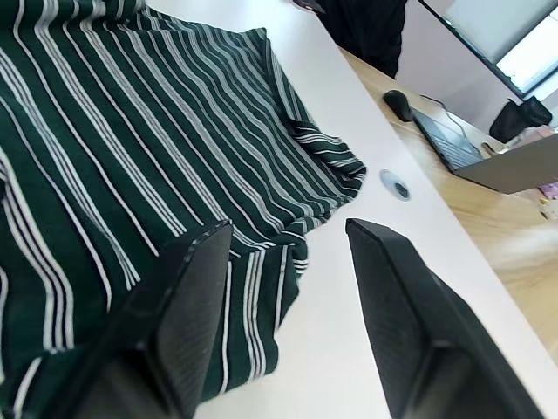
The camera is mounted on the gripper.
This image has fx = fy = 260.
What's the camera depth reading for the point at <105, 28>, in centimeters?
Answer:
23.7cm
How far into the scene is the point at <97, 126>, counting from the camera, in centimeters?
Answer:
18.3cm
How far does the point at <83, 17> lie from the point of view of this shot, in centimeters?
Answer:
22.1cm
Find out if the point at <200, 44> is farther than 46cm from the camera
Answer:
no
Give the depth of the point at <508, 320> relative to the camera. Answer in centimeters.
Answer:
32.2cm
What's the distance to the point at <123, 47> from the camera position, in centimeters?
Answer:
23.8cm
